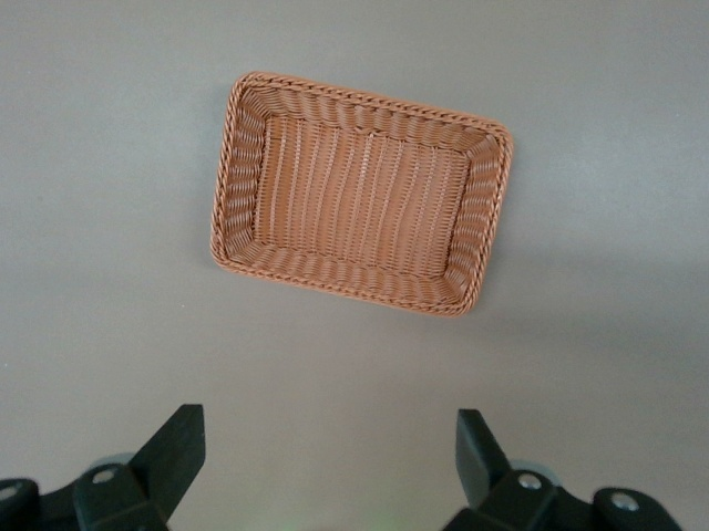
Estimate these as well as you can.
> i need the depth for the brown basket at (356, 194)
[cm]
58.0 centimeters
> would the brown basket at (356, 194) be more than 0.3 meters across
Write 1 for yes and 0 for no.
0
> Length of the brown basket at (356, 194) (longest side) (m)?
0.344 meters
